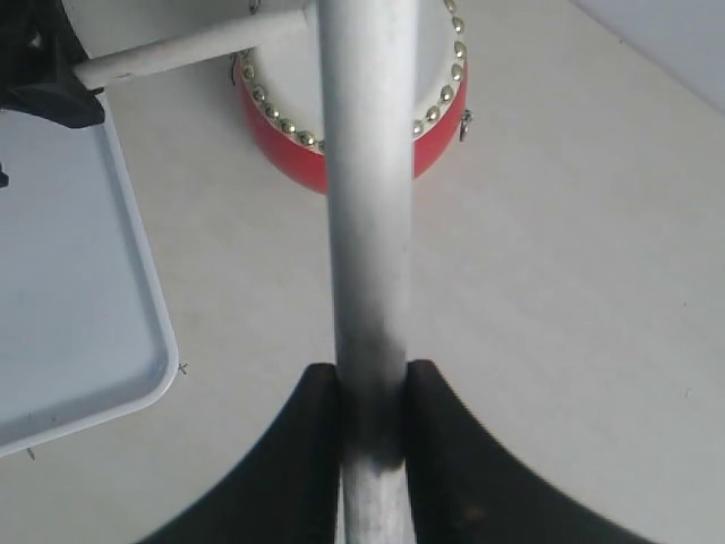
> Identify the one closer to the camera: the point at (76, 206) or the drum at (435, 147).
The drum at (435, 147).
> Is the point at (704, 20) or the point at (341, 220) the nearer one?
The point at (341, 220).
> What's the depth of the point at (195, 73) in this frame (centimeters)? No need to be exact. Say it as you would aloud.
Forty centimetres.
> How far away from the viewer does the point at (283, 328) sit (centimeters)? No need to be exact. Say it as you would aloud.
Thirty-seven centimetres.
